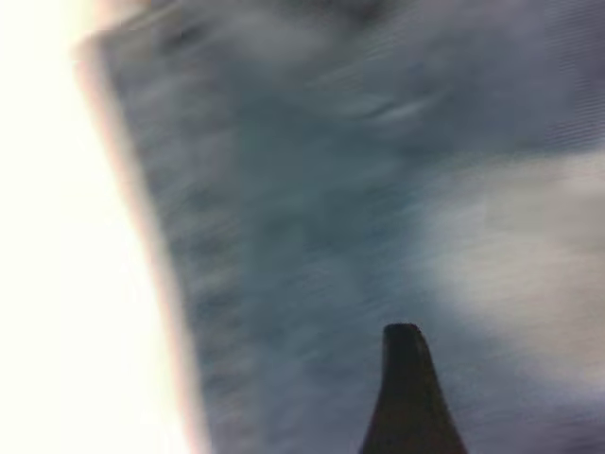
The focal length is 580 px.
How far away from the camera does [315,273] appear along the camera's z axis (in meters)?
0.202

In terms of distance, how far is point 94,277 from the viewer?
8.26 inches

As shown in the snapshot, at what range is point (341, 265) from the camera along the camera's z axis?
0.656 feet

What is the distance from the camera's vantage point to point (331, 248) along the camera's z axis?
0.199 metres

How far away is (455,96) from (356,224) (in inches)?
2.04

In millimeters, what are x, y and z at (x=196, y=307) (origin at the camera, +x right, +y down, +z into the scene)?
(-41, 27, 209)

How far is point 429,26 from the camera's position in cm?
18.2

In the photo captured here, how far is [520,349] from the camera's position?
195 millimetres

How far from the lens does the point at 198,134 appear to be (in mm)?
197

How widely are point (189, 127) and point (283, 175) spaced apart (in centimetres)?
3.6

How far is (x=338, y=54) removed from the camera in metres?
0.187

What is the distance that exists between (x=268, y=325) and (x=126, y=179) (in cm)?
7.2

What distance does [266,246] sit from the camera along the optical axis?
20.2 centimetres

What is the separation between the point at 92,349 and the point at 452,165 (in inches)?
5.67

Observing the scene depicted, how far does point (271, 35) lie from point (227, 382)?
12.4cm

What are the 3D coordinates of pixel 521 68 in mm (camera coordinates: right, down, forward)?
(66, -51, 181)

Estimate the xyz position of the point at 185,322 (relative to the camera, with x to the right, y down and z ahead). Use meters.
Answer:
(-0.045, 0.032, 0.211)

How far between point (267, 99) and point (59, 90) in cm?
7.2
